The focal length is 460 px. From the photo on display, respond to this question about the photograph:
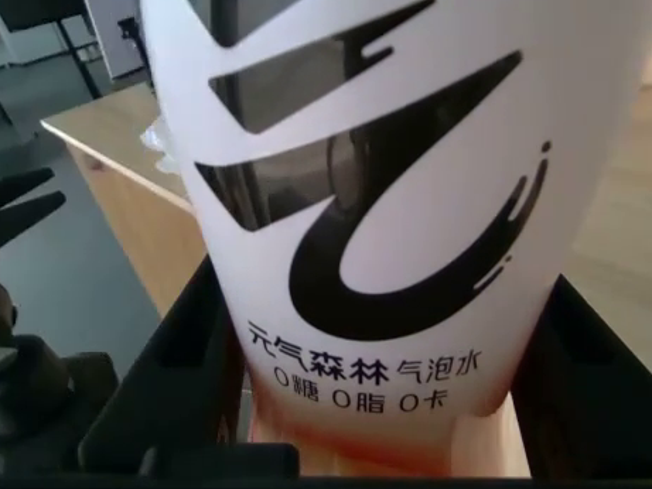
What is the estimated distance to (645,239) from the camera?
341 mm

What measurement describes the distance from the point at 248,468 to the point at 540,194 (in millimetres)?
53

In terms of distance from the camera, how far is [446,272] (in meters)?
0.064

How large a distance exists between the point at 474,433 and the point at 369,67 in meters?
0.073

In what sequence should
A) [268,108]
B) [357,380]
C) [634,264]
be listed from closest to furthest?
1. [268,108]
2. [357,380]
3. [634,264]

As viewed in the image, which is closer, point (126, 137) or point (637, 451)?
point (637, 451)

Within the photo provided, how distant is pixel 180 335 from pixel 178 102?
0.044 metres

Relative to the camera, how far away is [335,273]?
0.213 ft

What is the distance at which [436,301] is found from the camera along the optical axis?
67 mm

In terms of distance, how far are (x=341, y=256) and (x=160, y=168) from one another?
667 mm

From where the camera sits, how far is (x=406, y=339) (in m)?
0.071

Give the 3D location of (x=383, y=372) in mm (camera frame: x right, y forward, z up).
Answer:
(9, 75, -21)

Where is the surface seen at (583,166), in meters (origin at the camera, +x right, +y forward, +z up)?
(0.034, 0.061, 0.010)

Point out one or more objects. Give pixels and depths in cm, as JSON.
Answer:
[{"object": "bottle", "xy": [381, 202], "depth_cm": 5.8}]

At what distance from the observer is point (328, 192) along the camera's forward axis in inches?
2.29

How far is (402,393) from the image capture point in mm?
78

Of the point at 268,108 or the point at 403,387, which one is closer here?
the point at 268,108

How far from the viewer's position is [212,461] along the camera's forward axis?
62 mm
